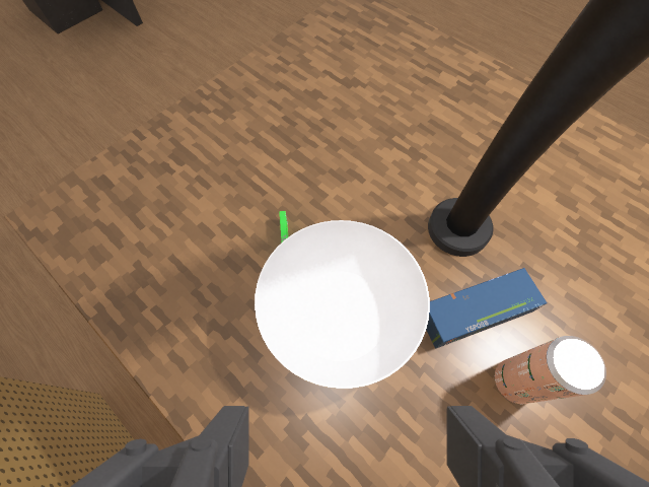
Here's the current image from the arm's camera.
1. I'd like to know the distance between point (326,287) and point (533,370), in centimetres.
25.9 cm
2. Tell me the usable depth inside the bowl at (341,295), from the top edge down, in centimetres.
7.5 cm
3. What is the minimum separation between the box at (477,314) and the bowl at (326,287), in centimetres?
1.3 cm
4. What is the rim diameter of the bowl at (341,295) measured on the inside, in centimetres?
19.6 cm
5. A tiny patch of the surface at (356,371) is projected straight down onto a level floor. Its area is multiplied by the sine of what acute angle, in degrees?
40°
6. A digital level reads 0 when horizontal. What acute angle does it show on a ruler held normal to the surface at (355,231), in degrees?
10°
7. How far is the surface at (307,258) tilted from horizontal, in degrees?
55°
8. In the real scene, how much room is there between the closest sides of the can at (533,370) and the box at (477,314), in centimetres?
4.2 cm
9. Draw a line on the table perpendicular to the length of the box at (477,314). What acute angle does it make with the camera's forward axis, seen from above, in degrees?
19°
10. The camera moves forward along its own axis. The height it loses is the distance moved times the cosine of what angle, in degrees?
27°
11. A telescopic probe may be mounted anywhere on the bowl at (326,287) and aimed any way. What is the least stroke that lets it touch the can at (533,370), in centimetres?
10.5 cm
